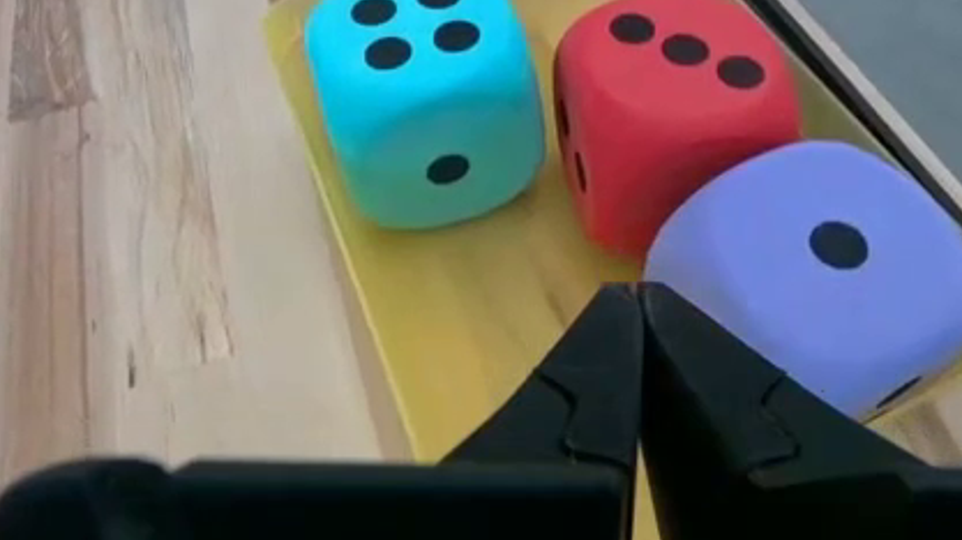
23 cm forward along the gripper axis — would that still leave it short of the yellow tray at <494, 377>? Nope
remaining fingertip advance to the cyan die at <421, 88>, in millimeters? 162 mm
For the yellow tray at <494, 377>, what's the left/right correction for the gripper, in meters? Left: 0.038 m
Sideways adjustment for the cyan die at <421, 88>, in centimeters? Left: 6.2 cm
